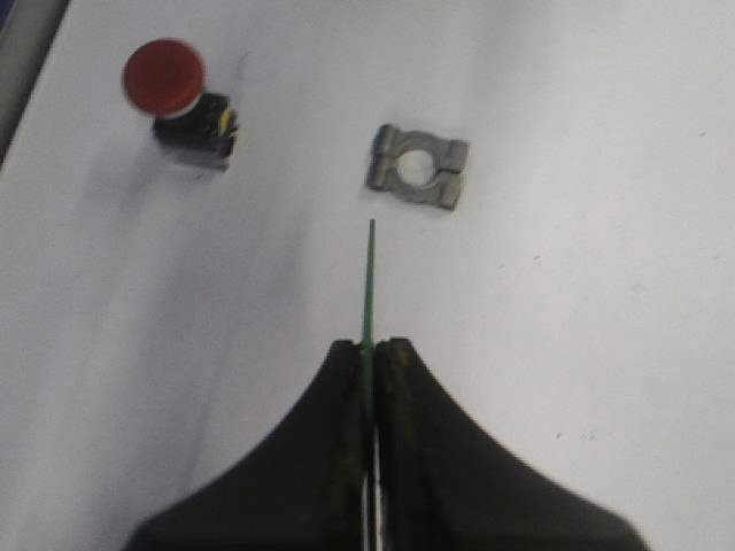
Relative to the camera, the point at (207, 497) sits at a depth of 61 mm.
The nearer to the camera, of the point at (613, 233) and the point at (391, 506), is the point at (391, 506).
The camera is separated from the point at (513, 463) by 71 mm.
